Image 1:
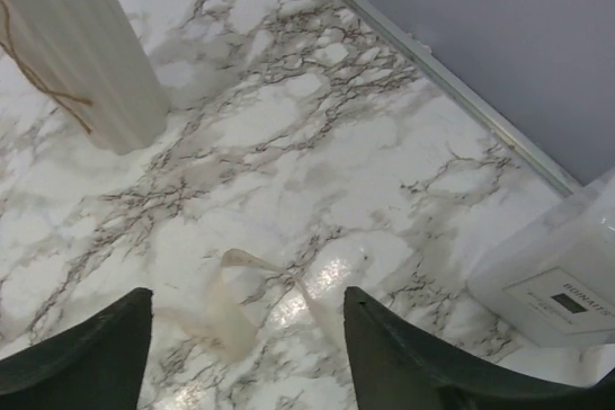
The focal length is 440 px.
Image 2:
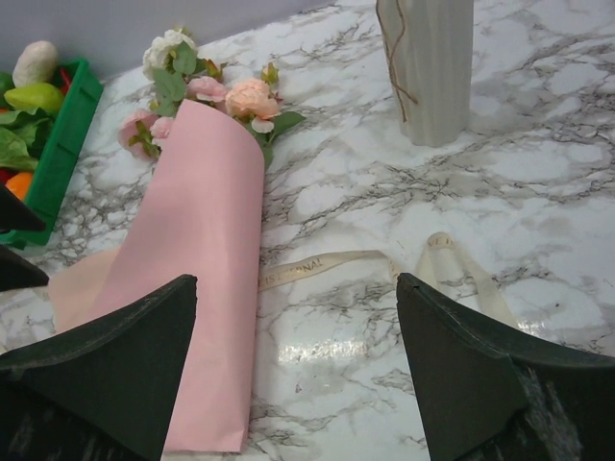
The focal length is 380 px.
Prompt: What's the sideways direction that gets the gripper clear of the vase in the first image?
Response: right

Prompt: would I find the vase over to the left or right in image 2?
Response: right

